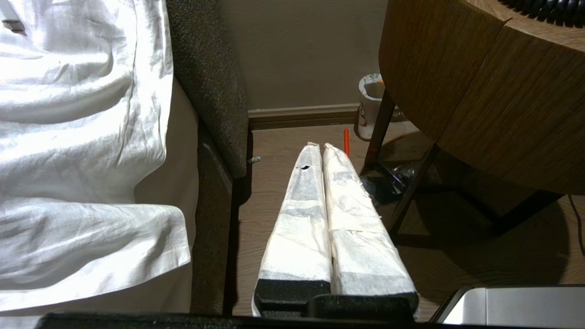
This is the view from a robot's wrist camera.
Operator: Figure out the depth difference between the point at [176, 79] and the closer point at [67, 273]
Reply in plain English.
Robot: Along the optical axis, the point at [176, 79] is offset behind the point at [67, 273] by 221 millimetres.
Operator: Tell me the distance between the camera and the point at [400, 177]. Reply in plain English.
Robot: Relative to the camera, the point at [400, 177] sits at a depth of 852 millimetres.
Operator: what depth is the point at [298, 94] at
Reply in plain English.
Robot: Measured from the camera, the point at [298, 94] is 908 millimetres away.
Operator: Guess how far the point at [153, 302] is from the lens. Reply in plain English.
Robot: The point at [153, 302] is at a depth of 314 millimetres.
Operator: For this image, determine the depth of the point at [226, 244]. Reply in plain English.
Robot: Relative to the camera, the point at [226, 244] sits at a depth of 643 millimetres.
